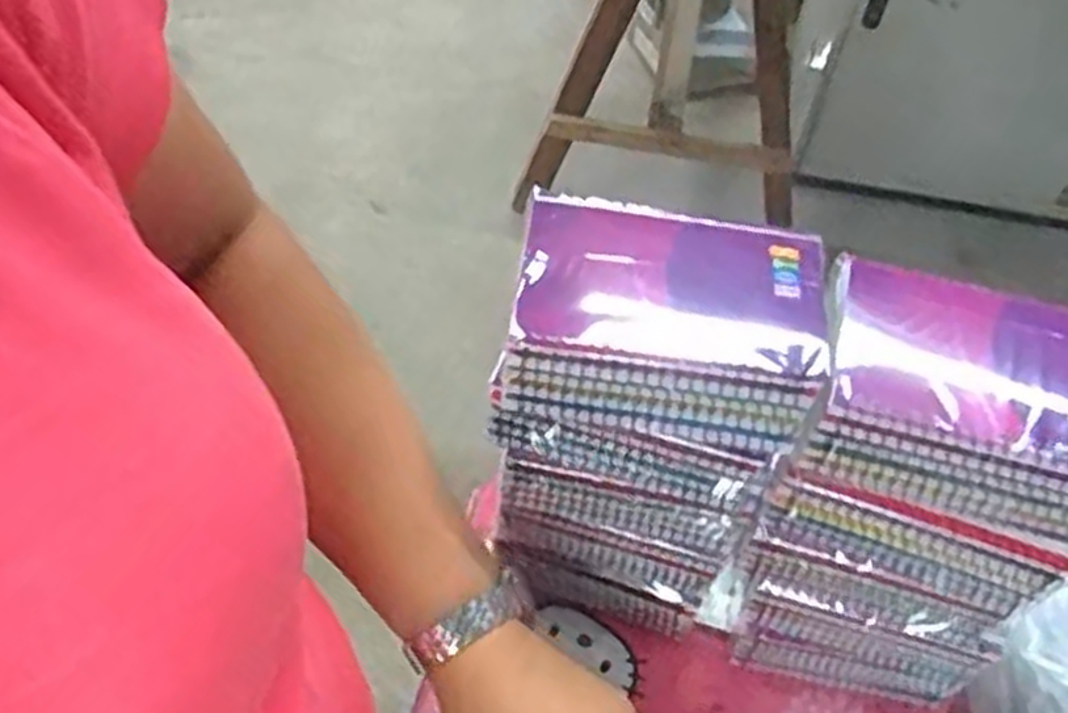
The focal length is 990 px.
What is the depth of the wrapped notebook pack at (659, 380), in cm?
53.9
